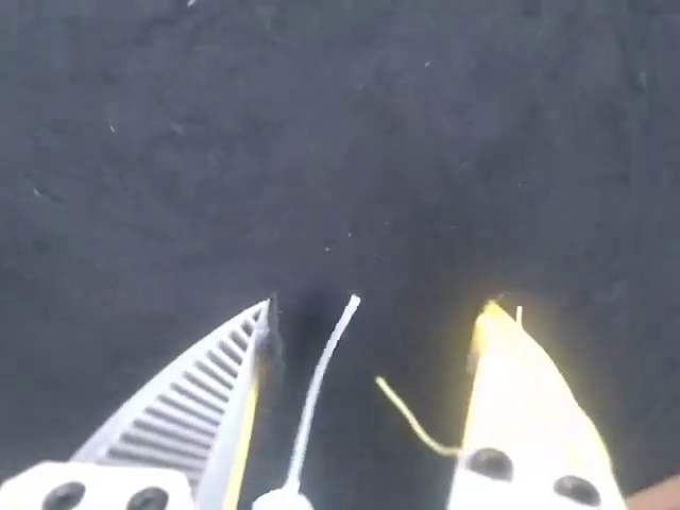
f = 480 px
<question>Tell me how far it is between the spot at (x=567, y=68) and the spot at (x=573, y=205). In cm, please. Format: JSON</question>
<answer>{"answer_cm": 4.9}</answer>
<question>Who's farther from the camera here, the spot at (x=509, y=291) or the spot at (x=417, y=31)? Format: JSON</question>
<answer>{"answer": "spot at (x=509, y=291)"}</answer>
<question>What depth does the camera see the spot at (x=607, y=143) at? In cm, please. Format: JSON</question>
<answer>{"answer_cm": 17.7}</answer>
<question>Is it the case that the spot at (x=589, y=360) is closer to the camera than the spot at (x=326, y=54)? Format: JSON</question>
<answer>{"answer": false}</answer>
